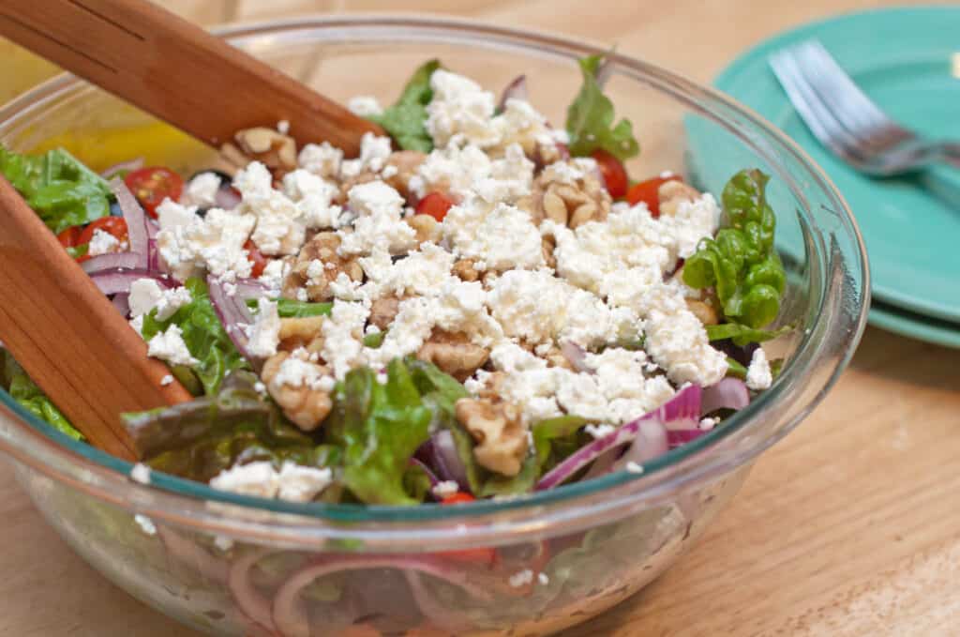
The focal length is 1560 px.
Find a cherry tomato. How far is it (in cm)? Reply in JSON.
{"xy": [468, 553], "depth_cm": 43.8}
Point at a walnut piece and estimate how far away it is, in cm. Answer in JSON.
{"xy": [494, 433], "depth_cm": 45.9}
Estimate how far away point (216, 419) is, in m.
0.46
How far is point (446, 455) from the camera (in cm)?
47.1
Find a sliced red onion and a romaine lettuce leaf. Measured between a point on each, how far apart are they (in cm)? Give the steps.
Sliced red onion: at (631, 433), depth ≈ 47.1 cm
Romaine lettuce leaf: at (201, 336), depth ≈ 50.8 cm
Difference across the image ≈ 14.0 cm
Depth difference = 50.8 − 47.1 = 3.7 cm
Total distance = √(difference across the image² + depth difference²) = √(14.0² + 3.7²) = 14.5 cm
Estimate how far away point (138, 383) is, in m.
0.49
